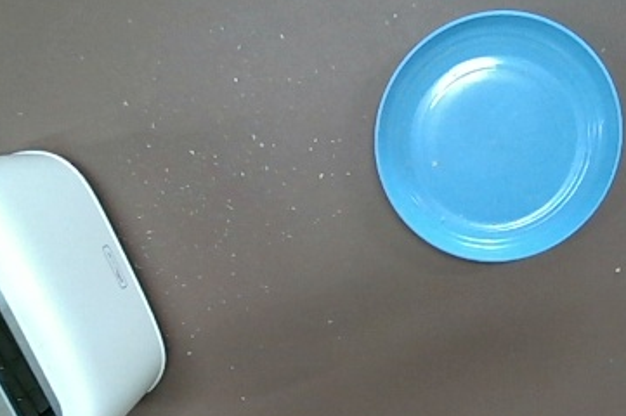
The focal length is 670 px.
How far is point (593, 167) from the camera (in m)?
0.547
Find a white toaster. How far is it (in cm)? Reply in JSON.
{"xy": [73, 264], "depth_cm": 48.2}
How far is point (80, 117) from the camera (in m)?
0.562
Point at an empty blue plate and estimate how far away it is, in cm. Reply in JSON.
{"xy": [500, 136], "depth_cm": 55.2}
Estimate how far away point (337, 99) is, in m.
0.556
